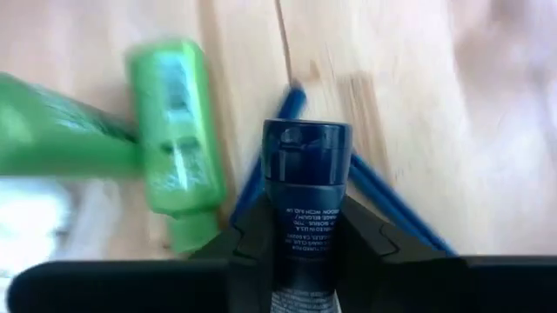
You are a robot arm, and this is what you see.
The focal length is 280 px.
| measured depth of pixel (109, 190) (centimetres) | 15 |
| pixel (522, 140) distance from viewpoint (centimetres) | 14 |
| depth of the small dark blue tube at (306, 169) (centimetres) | 8 |
